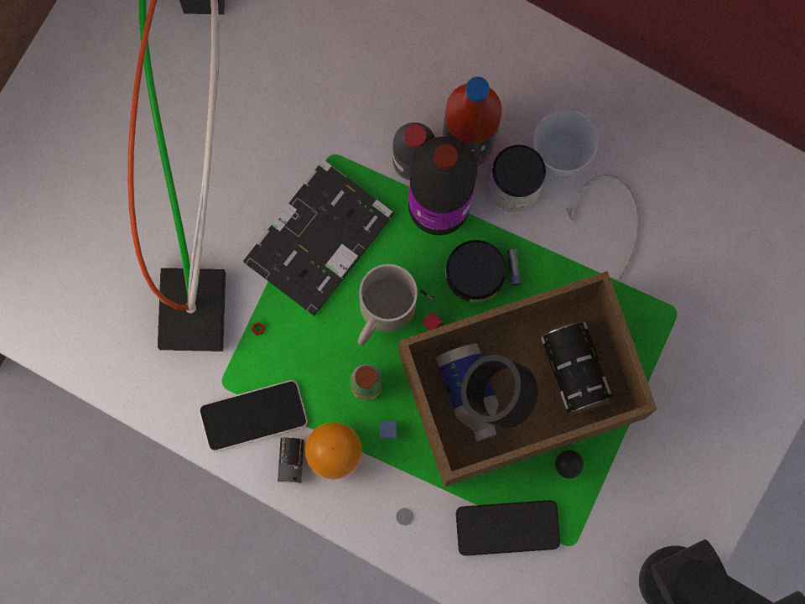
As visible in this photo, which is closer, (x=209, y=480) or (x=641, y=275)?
(x=641, y=275)

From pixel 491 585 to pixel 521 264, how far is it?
0.46m

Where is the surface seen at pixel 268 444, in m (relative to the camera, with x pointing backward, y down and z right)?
(-2.958, 0.199, -0.187)

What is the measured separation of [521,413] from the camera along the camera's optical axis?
2841 mm

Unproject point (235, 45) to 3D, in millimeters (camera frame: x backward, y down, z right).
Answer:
(-3049, -370, -241)

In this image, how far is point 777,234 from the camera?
9.887 ft

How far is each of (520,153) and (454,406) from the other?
0.36m

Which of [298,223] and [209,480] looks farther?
[209,480]

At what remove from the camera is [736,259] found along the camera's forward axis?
9.866ft

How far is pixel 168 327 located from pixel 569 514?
2.024 ft

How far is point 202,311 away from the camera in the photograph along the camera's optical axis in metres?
2.95

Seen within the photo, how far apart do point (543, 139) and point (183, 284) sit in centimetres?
55.2

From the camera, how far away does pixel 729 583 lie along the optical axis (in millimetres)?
2543

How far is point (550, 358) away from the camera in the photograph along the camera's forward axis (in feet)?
9.63

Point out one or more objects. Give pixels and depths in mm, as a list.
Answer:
- cup (565, 141): 3027 mm
- can (576, 367): 2910 mm

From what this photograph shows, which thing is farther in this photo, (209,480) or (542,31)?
(209,480)

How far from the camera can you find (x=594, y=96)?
304.3cm

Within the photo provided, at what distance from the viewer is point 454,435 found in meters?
2.96
